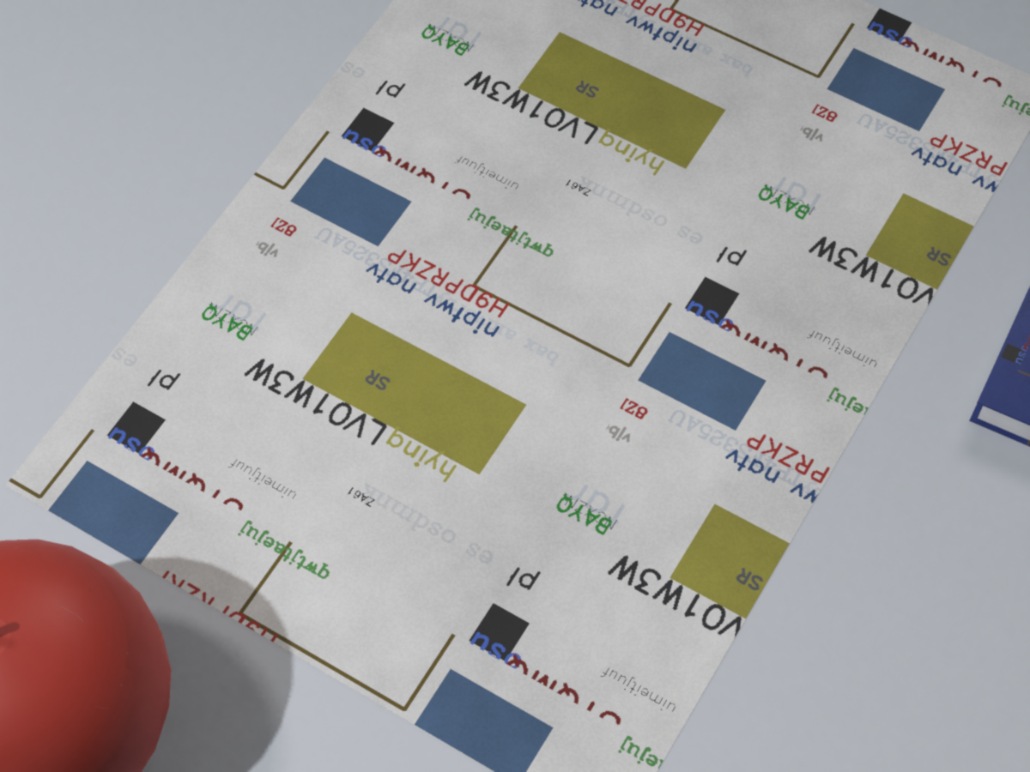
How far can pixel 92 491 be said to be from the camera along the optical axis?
0.583 metres

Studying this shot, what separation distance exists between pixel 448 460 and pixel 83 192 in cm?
15.5

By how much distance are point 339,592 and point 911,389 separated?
0.606ft

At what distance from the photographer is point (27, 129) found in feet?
2.120

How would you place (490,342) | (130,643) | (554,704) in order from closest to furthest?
(130,643) < (554,704) < (490,342)

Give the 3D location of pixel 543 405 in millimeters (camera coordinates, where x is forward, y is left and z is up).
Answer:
(595, -9, -6)

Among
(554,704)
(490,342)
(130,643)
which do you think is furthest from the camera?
(490,342)

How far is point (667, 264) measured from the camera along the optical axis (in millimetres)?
619

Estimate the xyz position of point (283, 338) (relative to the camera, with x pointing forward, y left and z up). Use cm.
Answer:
(60.7, 7.2, 1.5)

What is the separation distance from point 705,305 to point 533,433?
0.070m

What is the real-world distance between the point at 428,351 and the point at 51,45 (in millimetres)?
178

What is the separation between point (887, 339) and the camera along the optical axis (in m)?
0.606

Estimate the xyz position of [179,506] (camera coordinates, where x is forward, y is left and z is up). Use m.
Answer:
(0.580, 0.100, -0.036)

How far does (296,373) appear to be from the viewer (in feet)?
1.973

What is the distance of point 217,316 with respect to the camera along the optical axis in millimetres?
611

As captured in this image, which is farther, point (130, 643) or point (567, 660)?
point (567, 660)

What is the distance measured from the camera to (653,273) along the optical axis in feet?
2.026

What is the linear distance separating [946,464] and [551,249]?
14.0 centimetres

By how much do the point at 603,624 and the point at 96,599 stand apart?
14.7cm

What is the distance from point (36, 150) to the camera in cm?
64.2

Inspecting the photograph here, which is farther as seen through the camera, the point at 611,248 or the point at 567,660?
the point at 611,248

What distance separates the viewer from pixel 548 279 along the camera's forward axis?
0.617 metres

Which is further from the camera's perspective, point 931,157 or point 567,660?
point 931,157
